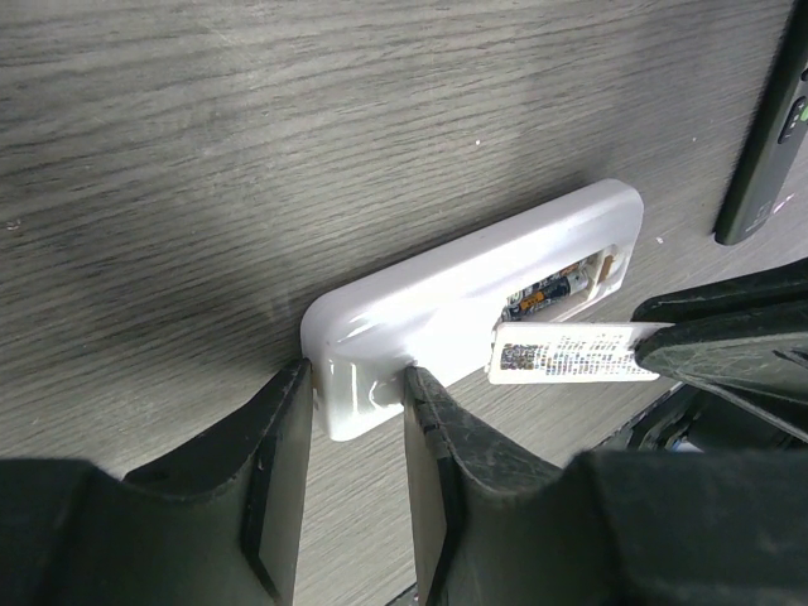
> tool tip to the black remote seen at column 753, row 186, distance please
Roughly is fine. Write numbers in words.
twenty-five centimetres
